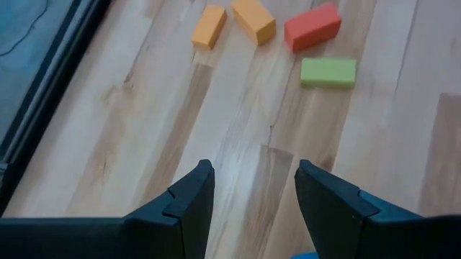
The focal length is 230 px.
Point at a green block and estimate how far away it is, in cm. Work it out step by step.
Position in the image: (328, 72)
Edge pixels: (300, 72), (356, 74)
Apparent size = √((356 − 300)² + (74 − 72)²) = 56 px
True size ≈ 6.2 cm
Depth = focal length × true size ÷ apparent size = 230 × 6.2 ÷ 56 = 25.5 cm
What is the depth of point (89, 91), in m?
0.354
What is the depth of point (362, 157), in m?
0.255
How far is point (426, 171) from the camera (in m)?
0.239
